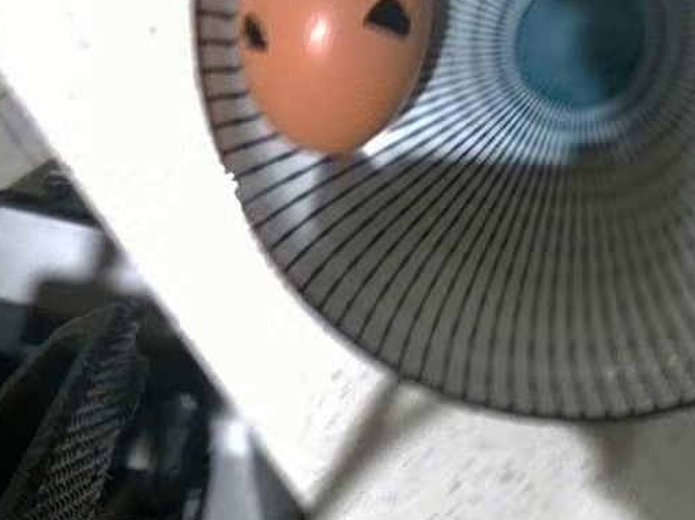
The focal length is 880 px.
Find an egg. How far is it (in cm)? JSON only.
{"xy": [334, 25], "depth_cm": 17.7}
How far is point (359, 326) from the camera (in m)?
0.221
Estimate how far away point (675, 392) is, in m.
0.221
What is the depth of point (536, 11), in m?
0.211
